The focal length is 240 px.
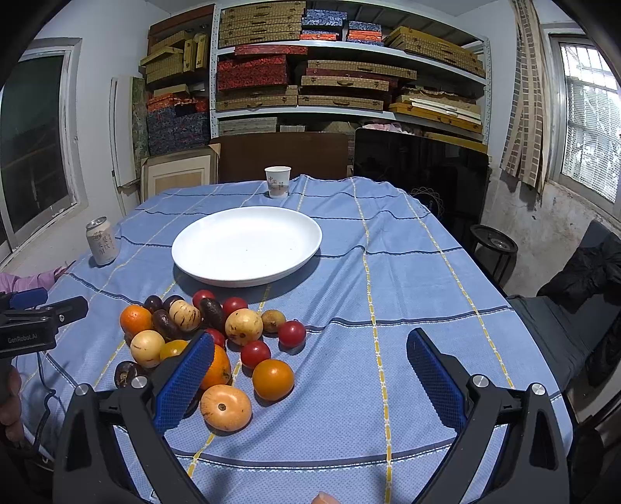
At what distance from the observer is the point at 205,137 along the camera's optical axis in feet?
4.499

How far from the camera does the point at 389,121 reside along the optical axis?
1300 mm

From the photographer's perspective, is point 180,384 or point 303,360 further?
point 303,360

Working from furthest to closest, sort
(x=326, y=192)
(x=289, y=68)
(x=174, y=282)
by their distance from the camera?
(x=289, y=68), (x=326, y=192), (x=174, y=282)

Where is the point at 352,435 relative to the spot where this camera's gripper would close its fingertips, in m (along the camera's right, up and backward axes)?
(0.033, -0.108, -0.032)

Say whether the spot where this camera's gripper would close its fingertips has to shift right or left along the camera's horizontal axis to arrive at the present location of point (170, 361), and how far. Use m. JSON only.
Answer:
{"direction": "left", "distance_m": 0.054}

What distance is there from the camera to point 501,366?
0.648 feet

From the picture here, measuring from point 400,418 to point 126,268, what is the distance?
489mm

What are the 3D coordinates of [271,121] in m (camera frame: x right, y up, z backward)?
(-0.259, 0.913, -1.316)

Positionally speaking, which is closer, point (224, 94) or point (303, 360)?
point (303, 360)

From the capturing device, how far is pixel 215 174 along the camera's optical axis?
1.366 meters

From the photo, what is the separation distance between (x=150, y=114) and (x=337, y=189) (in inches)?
65.45

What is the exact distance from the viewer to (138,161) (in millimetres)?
1313

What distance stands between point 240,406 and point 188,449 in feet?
0.225

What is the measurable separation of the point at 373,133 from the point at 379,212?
96.1 centimetres

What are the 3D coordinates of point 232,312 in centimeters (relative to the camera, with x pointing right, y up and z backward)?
(-8.5, -5.2, -24.3)

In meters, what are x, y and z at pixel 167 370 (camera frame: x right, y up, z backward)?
(-0.052, -0.038, -0.068)

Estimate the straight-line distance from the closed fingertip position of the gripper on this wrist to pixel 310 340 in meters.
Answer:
0.135

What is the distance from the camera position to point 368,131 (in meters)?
1.218

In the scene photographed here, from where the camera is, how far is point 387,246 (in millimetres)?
433

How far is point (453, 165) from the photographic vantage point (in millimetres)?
1276

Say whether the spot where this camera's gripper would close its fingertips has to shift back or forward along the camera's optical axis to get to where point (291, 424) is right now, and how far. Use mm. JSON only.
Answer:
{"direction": "forward", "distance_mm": 43}

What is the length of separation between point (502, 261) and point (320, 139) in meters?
1.457

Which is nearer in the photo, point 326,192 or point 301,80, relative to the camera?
point 326,192

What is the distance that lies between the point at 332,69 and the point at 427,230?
52.57 inches

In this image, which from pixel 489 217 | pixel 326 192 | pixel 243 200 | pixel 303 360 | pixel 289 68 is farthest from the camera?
pixel 489 217

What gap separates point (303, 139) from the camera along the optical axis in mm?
1339
